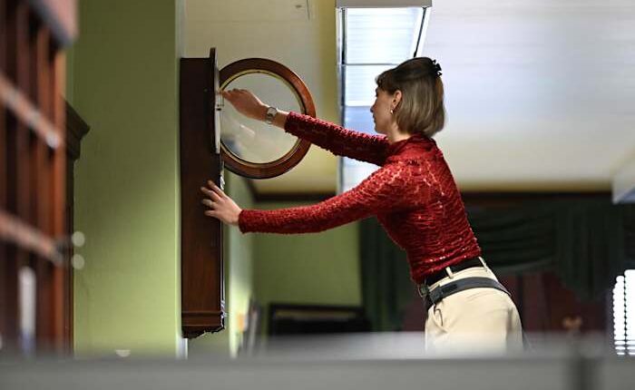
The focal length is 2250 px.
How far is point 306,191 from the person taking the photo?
726 inches

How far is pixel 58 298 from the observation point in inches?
112

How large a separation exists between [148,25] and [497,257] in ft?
41.4

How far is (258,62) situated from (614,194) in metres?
11.9

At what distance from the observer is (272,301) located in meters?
18.7

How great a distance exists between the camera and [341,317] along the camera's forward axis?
18672 millimetres

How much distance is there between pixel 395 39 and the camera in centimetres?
814

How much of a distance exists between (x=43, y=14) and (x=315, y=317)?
15.8 metres

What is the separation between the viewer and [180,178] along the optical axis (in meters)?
6.20

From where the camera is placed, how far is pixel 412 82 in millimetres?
5598

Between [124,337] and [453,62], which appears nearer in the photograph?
[124,337]

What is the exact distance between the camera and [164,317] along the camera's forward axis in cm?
621

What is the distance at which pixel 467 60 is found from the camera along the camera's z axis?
34.8ft

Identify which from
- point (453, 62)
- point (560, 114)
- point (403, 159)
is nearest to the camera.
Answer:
point (403, 159)

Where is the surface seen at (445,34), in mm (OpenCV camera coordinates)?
(551, -687, 9633)

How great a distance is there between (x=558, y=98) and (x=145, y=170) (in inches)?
248

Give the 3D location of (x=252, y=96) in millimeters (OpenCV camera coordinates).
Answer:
(-181, -275, 6270)

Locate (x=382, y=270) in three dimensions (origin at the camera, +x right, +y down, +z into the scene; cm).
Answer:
(55, 64, 1900)

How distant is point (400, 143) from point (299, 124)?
65 cm

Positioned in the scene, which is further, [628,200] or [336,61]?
[628,200]

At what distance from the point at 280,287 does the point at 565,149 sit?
4.20m

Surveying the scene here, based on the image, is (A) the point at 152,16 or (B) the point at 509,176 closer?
(A) the point at 152,16

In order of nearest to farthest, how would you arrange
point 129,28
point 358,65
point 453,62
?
point 129,28 < point 358,65 < point 453,62
